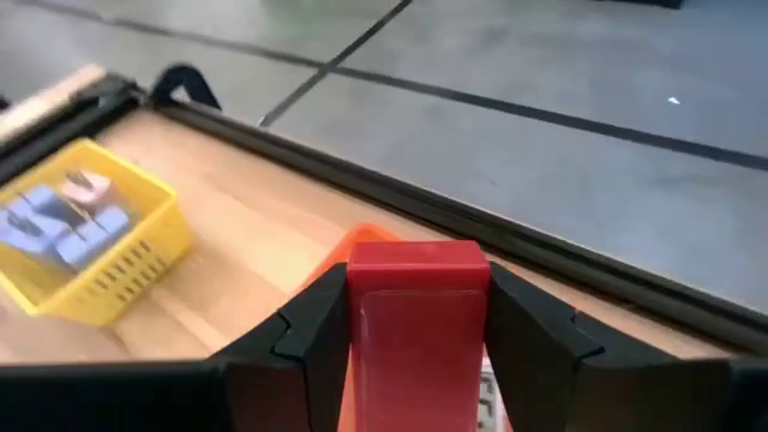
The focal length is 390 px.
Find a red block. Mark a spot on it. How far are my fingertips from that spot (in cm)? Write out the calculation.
Where the fingertips would meet: at (420, 279), depth ≈ 10.9 cm
Red block: at (417, 282), depth ≈ 9.0 cm
Forward = object depth − fingertip depth = 9.0 − 10.9 = -1.9 cm
Right of the fingertips ≈ -0.3 cm
Down from the fingertips ≈ -0.3 cm
Straight-line distance = √(forward² + right² + down²) = √((-1.9)² + (-0.3)² + (-0.3)²) = 1.9 cm
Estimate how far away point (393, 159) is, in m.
1.610
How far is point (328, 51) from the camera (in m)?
2.271
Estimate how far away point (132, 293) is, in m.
0.291
